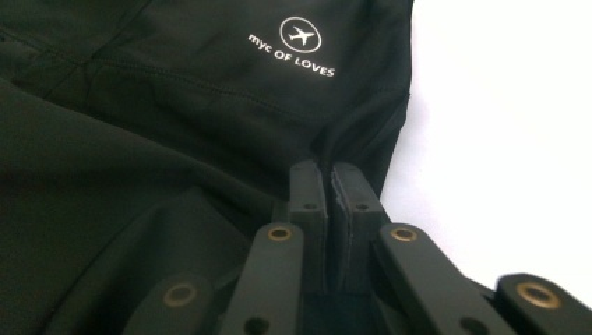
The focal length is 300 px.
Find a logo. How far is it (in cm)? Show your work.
Pixel: (299, 32)
Edges: (279, 34), (319, 34)
Apparent span = 319 - 279 = 40 px
Physical span ≈ 2.2 cm
Depth = focal length · physical span / apparent span = 300 · 2.2 / 40 = 16.5 cm
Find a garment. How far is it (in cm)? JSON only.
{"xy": [171, 97], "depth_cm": 15.2}
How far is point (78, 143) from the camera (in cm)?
13.2
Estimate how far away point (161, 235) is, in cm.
11.1
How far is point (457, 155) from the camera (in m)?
0.15
